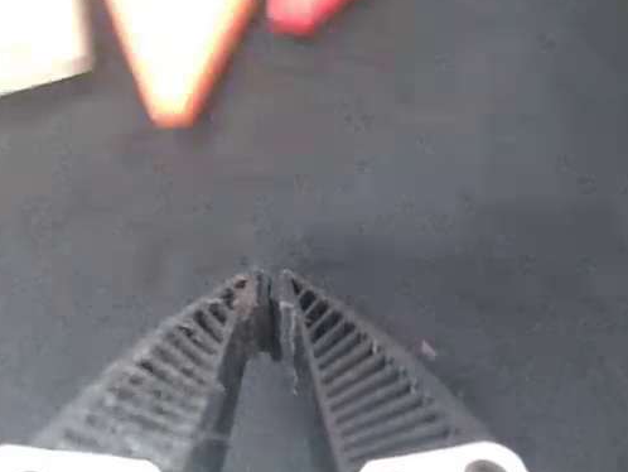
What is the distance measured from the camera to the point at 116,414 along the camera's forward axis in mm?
86

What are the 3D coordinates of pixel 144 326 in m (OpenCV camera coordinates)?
(-0.045, 0.024, 0.152)

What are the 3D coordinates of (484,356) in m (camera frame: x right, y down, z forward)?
(0.043, 0.030, 0.148)

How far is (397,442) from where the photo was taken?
8.5 centimetres

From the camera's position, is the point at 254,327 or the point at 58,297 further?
the point at 58,297

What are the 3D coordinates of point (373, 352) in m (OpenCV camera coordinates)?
(0.010, 0.020, 0.102)

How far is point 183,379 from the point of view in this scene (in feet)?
0.305

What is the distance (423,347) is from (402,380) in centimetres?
5.5

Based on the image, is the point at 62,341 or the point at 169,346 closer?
the point at 169,346

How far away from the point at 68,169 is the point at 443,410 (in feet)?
0.379

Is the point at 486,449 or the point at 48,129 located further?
the point at 48,129

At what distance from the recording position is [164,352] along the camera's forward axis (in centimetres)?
10.0

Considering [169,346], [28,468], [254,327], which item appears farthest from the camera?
[254,327]

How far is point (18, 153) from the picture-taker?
0.501ft

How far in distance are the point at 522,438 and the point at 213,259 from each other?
0.296 feet

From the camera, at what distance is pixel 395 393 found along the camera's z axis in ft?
0.307

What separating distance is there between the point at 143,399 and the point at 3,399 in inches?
3.34

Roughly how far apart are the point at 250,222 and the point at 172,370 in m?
0.063

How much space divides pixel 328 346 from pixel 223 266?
2.11 inches

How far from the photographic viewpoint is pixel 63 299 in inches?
6.01

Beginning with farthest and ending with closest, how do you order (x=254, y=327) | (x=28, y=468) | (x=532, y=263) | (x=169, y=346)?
(x=532, y=263), (x=254, y=327), (x=169, y=346), (x=28, y=468)

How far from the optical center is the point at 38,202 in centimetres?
15.3

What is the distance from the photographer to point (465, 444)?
8.3cm
